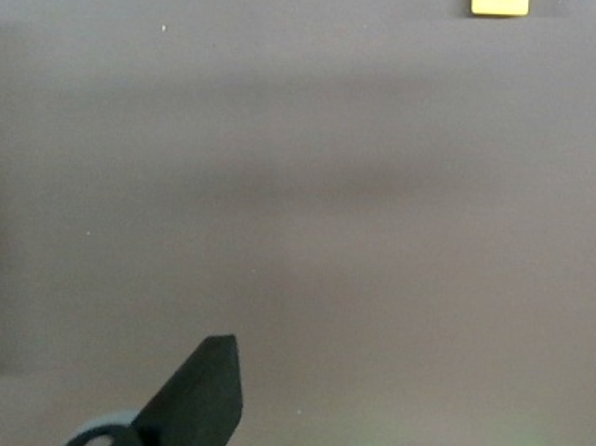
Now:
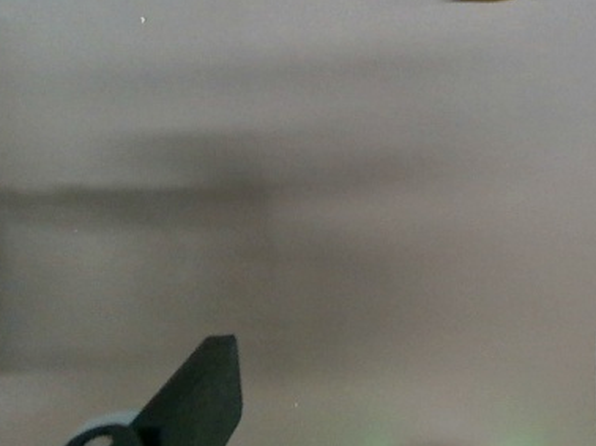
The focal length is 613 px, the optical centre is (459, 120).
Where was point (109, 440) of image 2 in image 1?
on the gripper
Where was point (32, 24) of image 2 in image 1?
[56, 30]
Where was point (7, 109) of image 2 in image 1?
[27, 112]
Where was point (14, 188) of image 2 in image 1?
[31, 189]
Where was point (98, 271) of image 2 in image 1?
[109, 274]
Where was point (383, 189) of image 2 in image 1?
[393, 199]
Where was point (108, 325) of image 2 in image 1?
[116, 328]
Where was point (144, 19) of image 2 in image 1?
[165, 28]
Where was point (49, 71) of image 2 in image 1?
[70, 76]
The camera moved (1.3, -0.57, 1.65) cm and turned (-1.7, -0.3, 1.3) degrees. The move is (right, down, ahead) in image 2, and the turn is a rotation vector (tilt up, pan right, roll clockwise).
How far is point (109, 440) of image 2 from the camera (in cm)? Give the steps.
Match in image 1: it moves with the camera, so can't triangulate
Depth ≈ 10.4 cm
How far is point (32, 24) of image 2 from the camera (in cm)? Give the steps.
Match in image 1: (56, 30)
Lens distortion: too large to triangulate
Depth ≈ 58.4 cm
